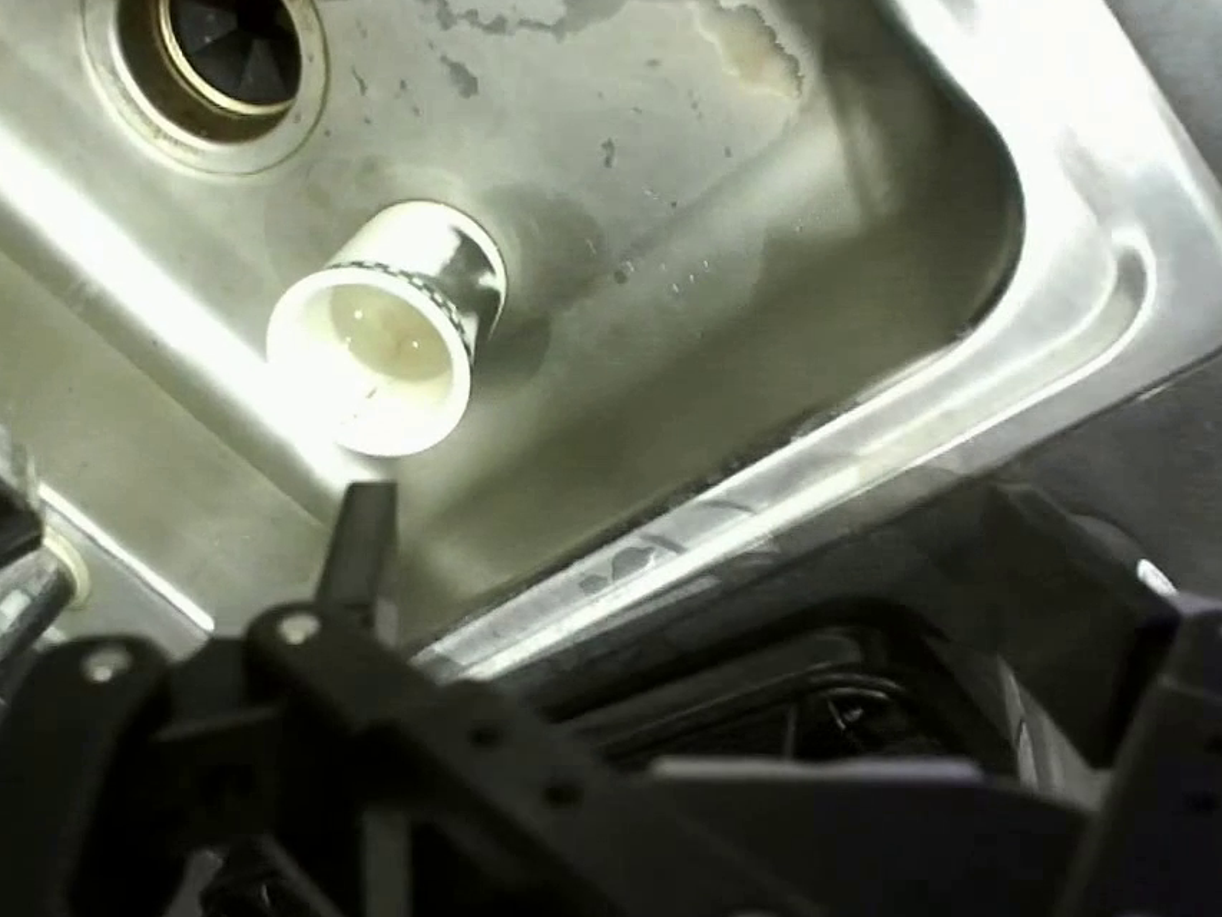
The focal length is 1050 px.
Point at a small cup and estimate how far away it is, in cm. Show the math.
Position in the image: (381, 321)
Endpoints: (308, 413), (498, 252)
Size in pixels = √((498 − 308)² + (413 − 252)²) = 249 px
Real size ≈ 10.6 cm
Depth = focal length × real size / size in pixels = 1050 × 10.6 / 249 = 44.7 cm
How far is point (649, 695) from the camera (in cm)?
39.3
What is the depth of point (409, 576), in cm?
50.7
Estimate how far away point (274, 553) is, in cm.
50.8
